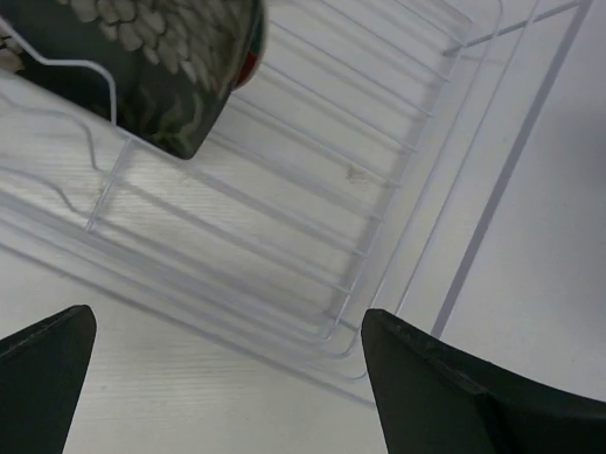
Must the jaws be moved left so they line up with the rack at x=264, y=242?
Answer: no
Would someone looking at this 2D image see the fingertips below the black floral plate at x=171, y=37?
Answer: yes
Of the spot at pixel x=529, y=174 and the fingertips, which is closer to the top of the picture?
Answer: the spot at pixel x=529, y=174
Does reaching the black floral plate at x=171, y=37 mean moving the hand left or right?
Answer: left
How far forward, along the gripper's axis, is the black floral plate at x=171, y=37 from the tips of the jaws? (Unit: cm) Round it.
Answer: 13
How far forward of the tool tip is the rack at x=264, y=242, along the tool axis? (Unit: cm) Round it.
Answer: 15
